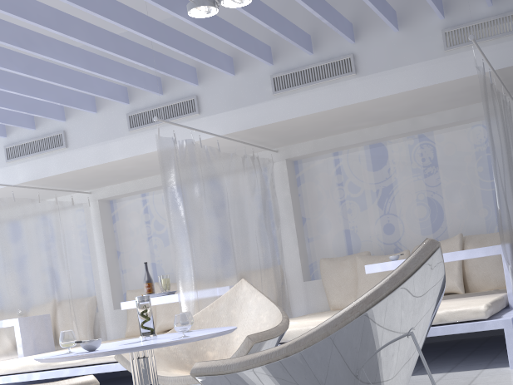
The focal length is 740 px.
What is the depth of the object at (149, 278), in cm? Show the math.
Edge pixels: (146, 261), (150, 294)
Actual span: about 29.2 cm
Apparent span = sqrt((150 - 146)^2 + (294 - 261)^2) = 33 px
Depth = focal length * actual span / apparent span = 740 * 29.2 / 33 = 654.8 cm
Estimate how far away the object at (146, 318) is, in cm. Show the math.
Edge pixels: (142, 295), (148, 336)
Actual span: about 17.5 cm
Apparent span = sqrt((148 - 142)^2 + (336 - 295)^2) = 41 px
Depth = focal length * actual span / apparent span = 740 * 17.5 / 41 = 315.9 cm
